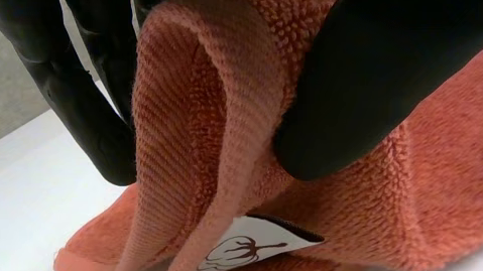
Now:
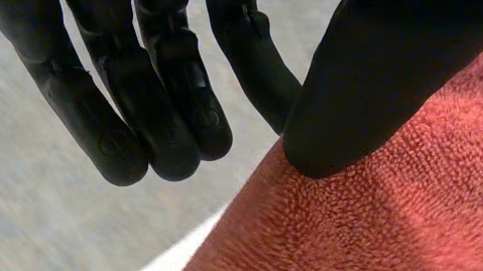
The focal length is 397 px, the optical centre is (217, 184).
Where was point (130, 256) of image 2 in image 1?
[12, 108]
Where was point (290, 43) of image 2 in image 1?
out of view
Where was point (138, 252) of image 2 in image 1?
[21, 105]
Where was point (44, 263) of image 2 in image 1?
out of view
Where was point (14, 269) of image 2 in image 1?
out of view
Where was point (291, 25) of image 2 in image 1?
out of view
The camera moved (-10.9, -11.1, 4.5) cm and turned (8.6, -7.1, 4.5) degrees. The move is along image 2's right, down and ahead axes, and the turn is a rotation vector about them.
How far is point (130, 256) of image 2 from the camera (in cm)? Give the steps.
In image 1: (12, 108)
Lens distortion: small
Without the rotation = (12, 108) rotated by (-8.6, 7.1, -4.5) degrees = (71, 184)
Shift in y = 184 − 256 = -72 px
Pixels from centre = 184 − 184 = 0 px
Depth = (focal length × move down − pixels from centre × move ahead) ÷ shift = (397 × (-11.1) − 0 × 4.5) ÷ (-72) = (-4406.7 − 0) ÷ (-72) = -4406.7 ÷ (-72) = 61.2 cm
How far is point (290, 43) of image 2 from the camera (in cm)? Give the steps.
In image 1: out of view, so can't triangulate
Depth by eye ≈ 56.7 cm
